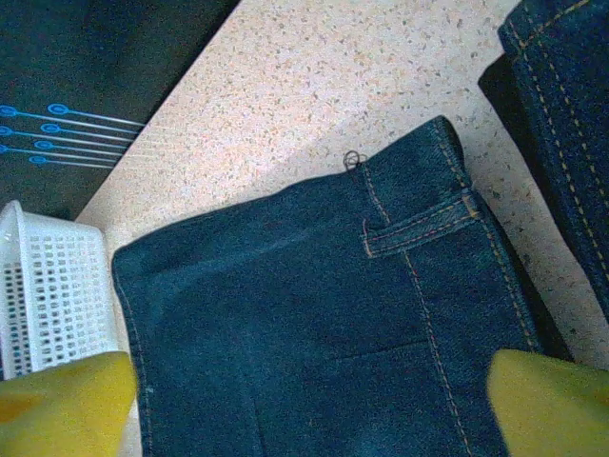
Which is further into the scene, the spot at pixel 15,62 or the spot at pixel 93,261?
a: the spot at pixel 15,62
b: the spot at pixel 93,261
b
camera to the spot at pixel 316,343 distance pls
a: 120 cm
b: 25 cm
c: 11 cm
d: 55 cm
b
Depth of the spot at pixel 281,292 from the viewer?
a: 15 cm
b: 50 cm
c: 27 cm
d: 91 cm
c
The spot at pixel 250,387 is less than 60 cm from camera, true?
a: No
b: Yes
b
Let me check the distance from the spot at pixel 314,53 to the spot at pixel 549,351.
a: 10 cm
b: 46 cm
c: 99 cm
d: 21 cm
d
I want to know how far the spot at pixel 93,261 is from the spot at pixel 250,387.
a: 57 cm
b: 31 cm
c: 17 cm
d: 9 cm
b
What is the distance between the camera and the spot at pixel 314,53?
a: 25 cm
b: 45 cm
a
